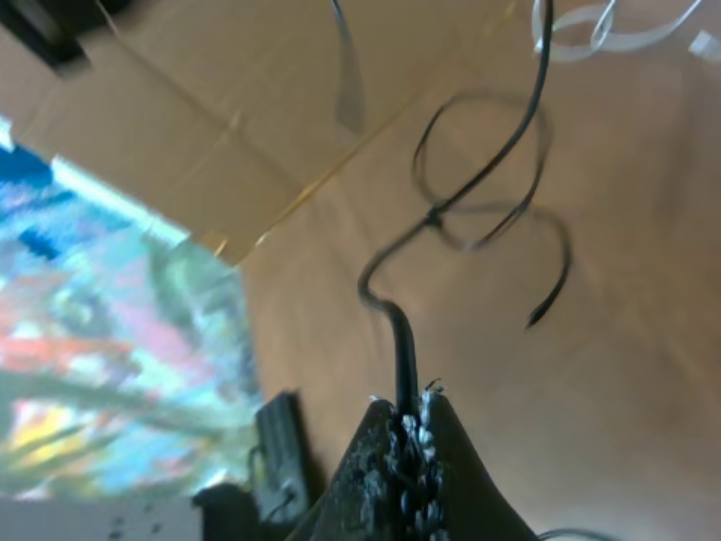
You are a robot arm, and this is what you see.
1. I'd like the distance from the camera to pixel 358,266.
718 mm
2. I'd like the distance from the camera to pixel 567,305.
476 mm
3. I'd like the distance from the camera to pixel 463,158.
679 mm
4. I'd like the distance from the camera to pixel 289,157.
843 mm
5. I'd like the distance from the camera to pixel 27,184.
770 mm
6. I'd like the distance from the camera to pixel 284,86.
761 mm
